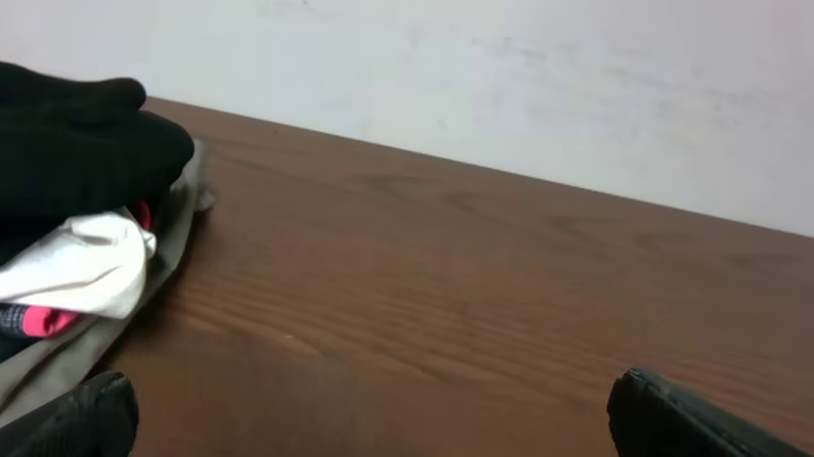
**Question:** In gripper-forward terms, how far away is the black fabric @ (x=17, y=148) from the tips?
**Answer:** Approx. 13.9 centimeters.

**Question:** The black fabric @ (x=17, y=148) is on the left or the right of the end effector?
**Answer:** Left, no doubt.

